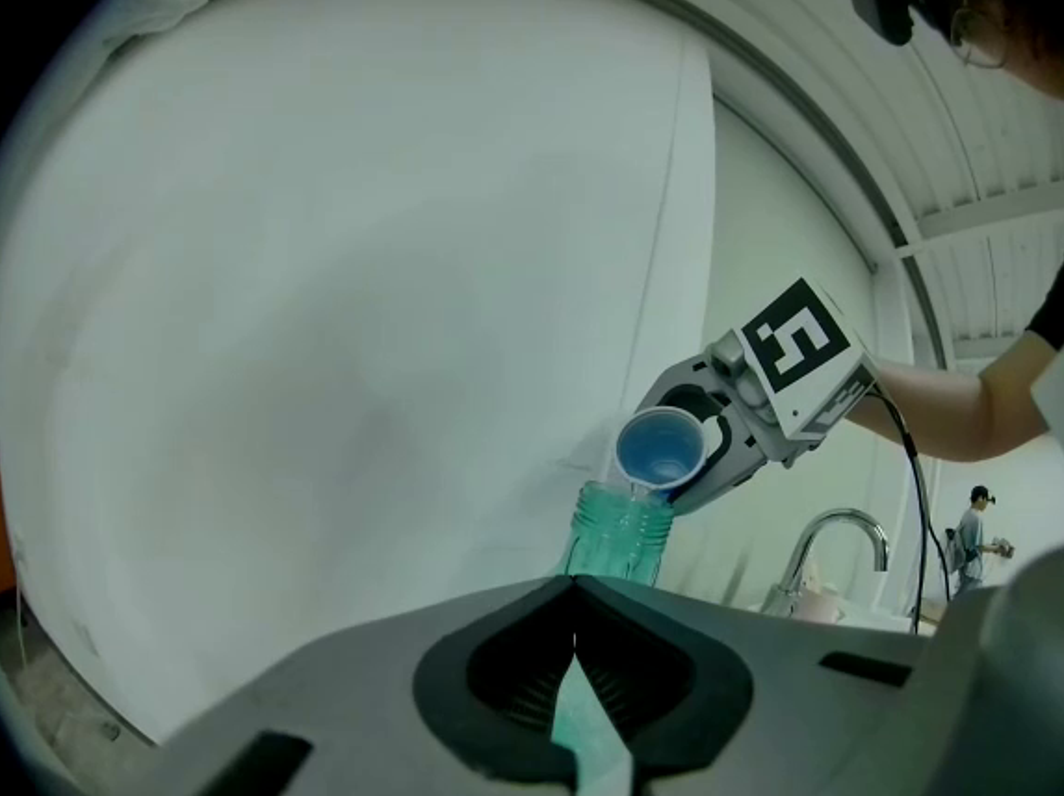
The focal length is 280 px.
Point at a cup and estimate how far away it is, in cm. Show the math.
Position in the image: (660, 455)
Edge pixels: (615, 449), (704, 449)
Apparent size = 704 - 615 = 89 px
Real size ≈ 7.2 cm
Distance = focal length · real size / apparent size = 280 · 7.2 / 89 = 22.7 cm
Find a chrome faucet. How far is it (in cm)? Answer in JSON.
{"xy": [801, 555], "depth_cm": 35.3}
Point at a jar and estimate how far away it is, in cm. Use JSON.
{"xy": [617, 533], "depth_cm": 15.5}
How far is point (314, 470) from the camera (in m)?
0.204
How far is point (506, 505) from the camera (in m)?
0.264
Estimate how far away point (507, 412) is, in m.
0.261
